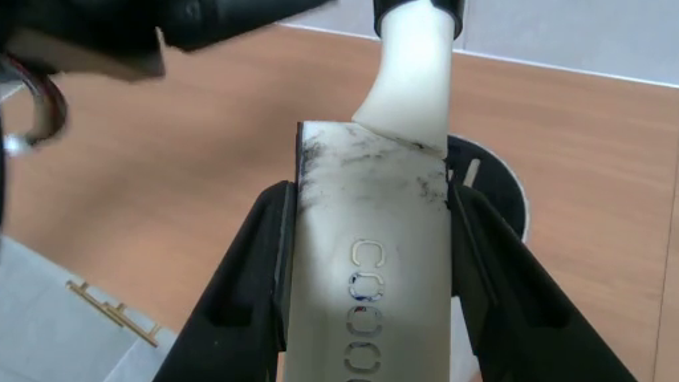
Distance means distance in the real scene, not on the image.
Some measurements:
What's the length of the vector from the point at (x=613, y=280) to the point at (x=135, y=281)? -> About 54.5 cm.
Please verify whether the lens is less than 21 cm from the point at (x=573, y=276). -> No.
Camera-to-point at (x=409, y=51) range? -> About 13.6 cm.
